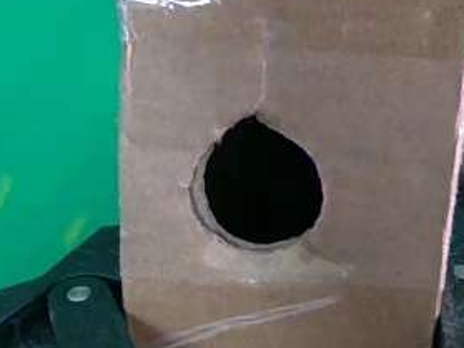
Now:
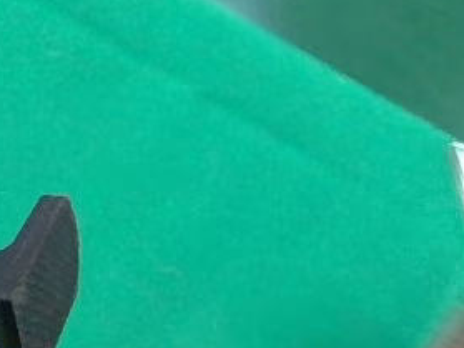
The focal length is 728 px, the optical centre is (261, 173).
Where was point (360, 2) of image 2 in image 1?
out of view
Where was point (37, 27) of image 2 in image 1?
out of view
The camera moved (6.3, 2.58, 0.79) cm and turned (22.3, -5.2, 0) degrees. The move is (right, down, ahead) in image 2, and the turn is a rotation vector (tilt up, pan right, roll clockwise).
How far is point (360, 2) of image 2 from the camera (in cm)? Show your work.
Same point in image 1: out of view, so can't triangulate
Depth ≈ 54.2 cm
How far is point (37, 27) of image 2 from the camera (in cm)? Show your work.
Same point in image 1: out of view, so can't triangulate
Depth ≈ 57.8 cm
